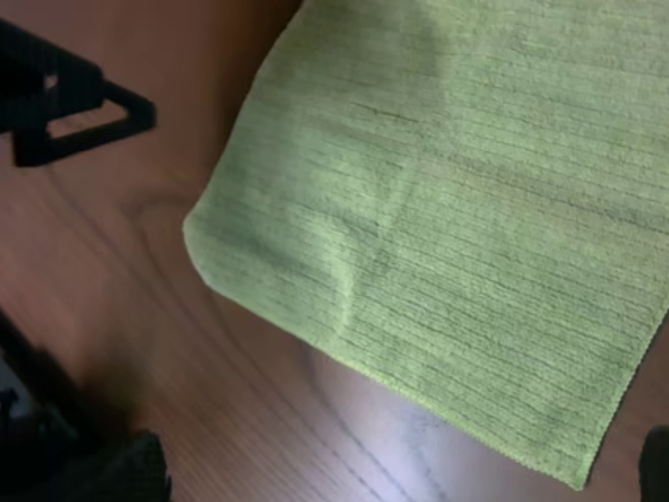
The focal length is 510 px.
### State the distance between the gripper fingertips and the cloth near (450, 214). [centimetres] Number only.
21.6

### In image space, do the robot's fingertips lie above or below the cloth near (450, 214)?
below

